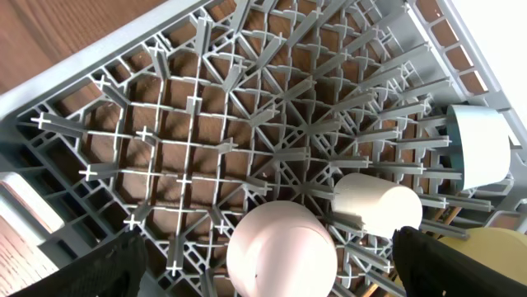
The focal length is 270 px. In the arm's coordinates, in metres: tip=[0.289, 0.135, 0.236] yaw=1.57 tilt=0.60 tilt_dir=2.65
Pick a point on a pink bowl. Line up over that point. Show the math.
Pink bowl: at (280, 252)
Where the gripper would land: (204, 189)
Gap right in the image: about 0.064 m
Gap up in the image: about -0.054 m
Image right, in the arm's axes = (cos(yaw), sin(yaw)) = (cos(1.57), sin(1.57)) = (0.001, 1.000)
Image up, in the arm's axes = (-sin(yaw), cos(yaw)) = (-1.000, 0.001)
Move = gap right * image right + gap up * image up = 0.064 * (0.001, 1.000) + (-0.054) * (-1.000, 0.001) = (0.054, 0.064) m
Goal = tip + move = (0.289, 0.135) + (0.054, 0.064) = (0.343, 0.199) m
Length of the move = sqrt(0.054^2 + 0.064^2) = 0.084 m
Lined up to begin with (within 0.02 m)? 0.084 >= 0.02, so no
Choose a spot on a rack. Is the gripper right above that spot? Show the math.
Rack: at (165, 148)
Where the gripper would land: (204, 189)
Gap right in the image: about -0.046 m
Gap up in the image: about 0.048 m
Image right, in the arm's axes = (cos(yaw), sin(yaw)) = (cos(1.57), sin(1.57)) = (0.001, 1.000)
Image up, in the arm's axes = (-sin(yaw), cos(yaw)) = (-1.000, 0.001)
Move = gap right * image right + gap up * image up = -0.046 * (0.001, 1.000) + 0.048 * (-1.000, 0.001) = (-0.048, -0.046) m
Goal = tip + move = (0.289, 0.135) + (-0.048, -0.046) = (0.241, 0.089) m
Length of the move = sqrt((-0.048)^2 + (-0.046)^2) = 0.066 m
Lined up (within 0.02 m)? 0.066 >= 0.02, so no
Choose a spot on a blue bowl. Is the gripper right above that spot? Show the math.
Blue bowl: at (482, 148)
Where the gripper would land: (204, 189)
Gap right in the image: about 0.319 m
Gap up in the image: about 0.050 m
Image right, in the arm's axes = (cos(yaw), sin(yaw)) = (cos(1.57), sin(1.57)) = (0.001, 1.000)
Image up, in the arm's axes = (-sin(yaw), cos(yaw)) = (-1.000, 0.001)
Move = gap right * image right + gap up * image up = 0.319 * (0.001, 1.000) + 0.050 * (-1.000, 0.001) = (-0.050, 0.319) m
Goal = tip + move = (0.289, 0.135) + (-0.050, 0.319) = (0.239, 0.454) m
Length of the move = sqrt((-0.050)^2 + 0.319^2) = 0.323 m
Lined up (within 0.02 m)? 0.323 >= 0.02, so no
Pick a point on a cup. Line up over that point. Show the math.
Cup: at (375, 205)
Where the gripper would land: (204, 189)
Gap right in the image: about 0.171 m
Gap up in the image: about -0.013 m
Image right, in the arm's axes = (cos(yaw), sin(yaw)) = (cos(1.57), sin(1.57)) = (0.001, 1.000)
Image up, in the arm's axes = (-sin(yaw), cos(yaw)) = (-1.000, 0.001)
Move = gap right * image right + gap up * image up = 0.171 * (0.001, 1.000) + (-0.013) * (-1.000, 0.001) = (0.013, 0.171) m
Goal = tip + move = (0.289, 0.135) + (0.013, 0.171) = (0.302, 0.306) m
Length of the move = sqrt(0.013^2 + 0.171^2) = 0.171 m
Lined up to begin with (within 0.02 m)? 0.171 >= 0.02, so no
